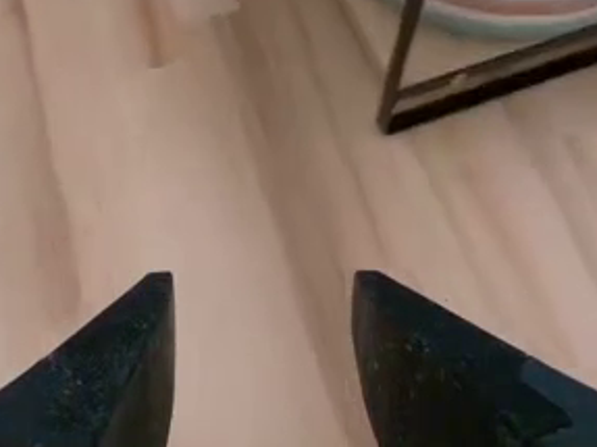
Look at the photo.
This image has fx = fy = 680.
1. distance camera point 558,132
I need it in meters. Round it. Return JSON.
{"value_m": 0.39}
2. Camera-to-pale peach plate located at 494,7 range? I need it in meters. Round it. Return JSON.
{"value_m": 0.32}
3. What's the camera's distance to point 533,30? I need it in meters. Round it. Return JSON.
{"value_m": 0.34}
4. In terms of depth, which comes first from the camera: point 442,393 or point 267,242? Return JSON.
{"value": "point 442,393"}
5. Report the depth value at point 9,358. I need it in meters. Round it. Return JSON.
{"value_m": 0.34}
6. What's the z-distance of point 362,73 from the camera? I need it in meters. Round it. Return JSON.
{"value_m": 0.40}
7. Range to point 21,267? I need it in meters. Round it. Return JSON.
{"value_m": 0.36}
